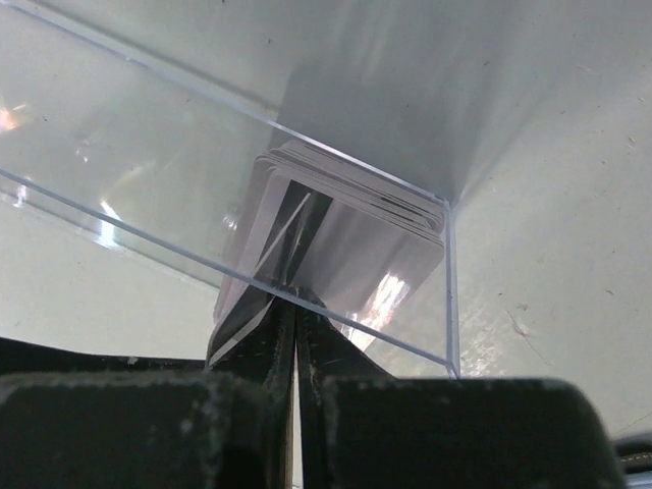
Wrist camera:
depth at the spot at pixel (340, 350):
92 mm
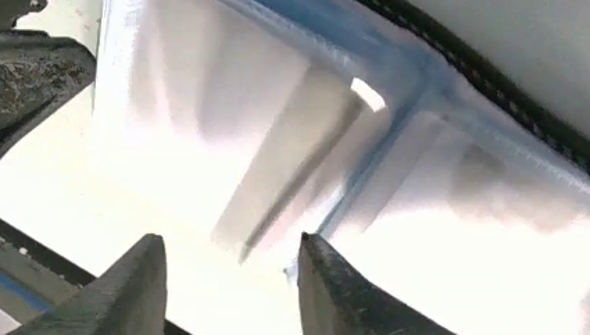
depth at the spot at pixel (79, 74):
141 mm
